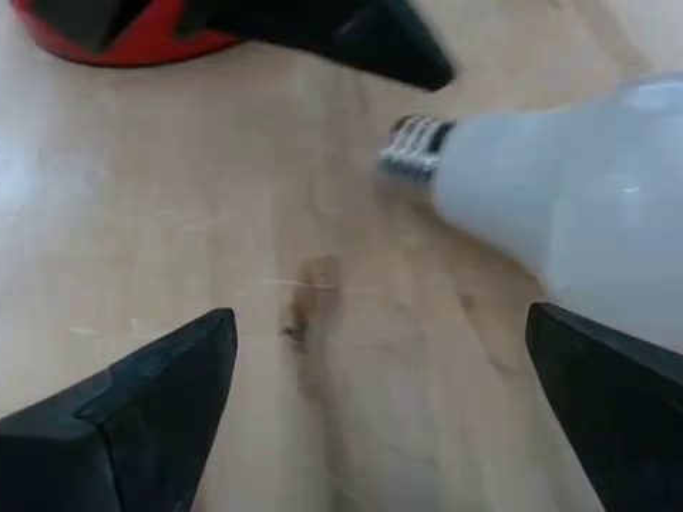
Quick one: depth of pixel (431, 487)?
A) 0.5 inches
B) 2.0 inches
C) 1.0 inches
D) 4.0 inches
D
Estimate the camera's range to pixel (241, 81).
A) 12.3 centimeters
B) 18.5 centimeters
B
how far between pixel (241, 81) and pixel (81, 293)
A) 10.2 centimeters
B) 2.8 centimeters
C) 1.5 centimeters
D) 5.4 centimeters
A
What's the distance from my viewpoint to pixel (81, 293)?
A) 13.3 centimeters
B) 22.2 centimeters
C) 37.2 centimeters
A
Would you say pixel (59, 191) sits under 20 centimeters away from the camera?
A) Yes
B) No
A
